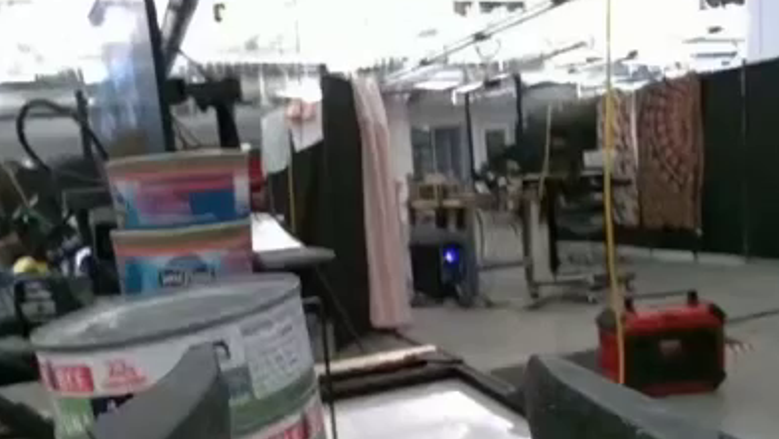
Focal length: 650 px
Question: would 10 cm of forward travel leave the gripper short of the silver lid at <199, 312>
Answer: No.

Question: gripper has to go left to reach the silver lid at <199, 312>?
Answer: Yes.

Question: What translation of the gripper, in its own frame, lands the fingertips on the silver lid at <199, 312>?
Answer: 4.6 cm to the left, 2.3 cm down, 7.4 cm forward.

